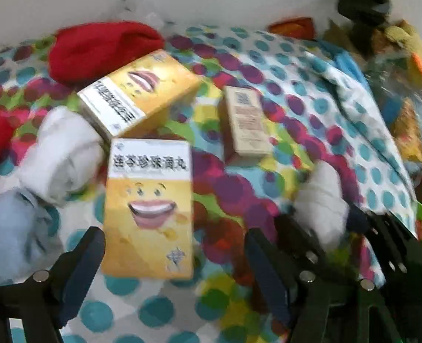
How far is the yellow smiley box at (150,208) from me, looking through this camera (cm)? 12.4 centimeters
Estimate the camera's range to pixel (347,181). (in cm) 20.0 centimeters
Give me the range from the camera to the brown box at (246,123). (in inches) 6.6 inches
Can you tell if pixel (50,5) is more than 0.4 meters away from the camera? no
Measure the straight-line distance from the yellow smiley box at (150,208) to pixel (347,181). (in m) 0.189 meters
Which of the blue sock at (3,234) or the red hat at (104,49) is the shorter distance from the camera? the blue sock
